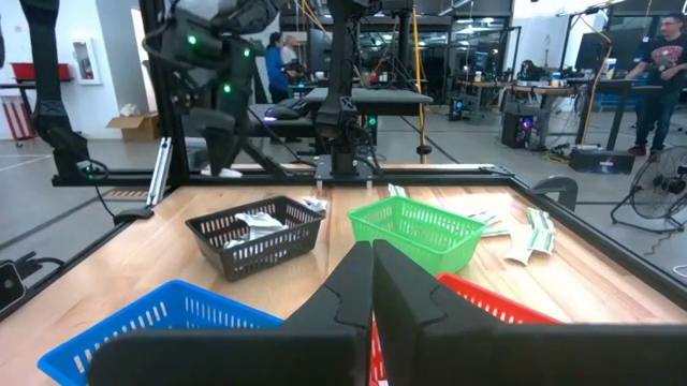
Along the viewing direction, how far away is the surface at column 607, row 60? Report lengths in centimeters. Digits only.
326.6
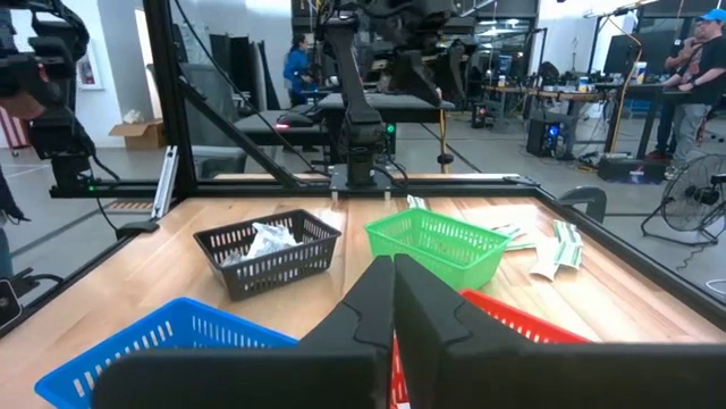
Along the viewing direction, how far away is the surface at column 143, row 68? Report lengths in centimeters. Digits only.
415.5
